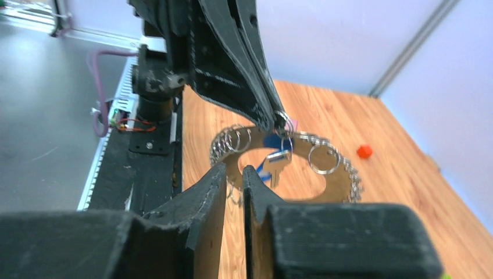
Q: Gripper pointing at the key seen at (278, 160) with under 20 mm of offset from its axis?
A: no
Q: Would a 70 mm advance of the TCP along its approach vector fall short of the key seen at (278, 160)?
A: no
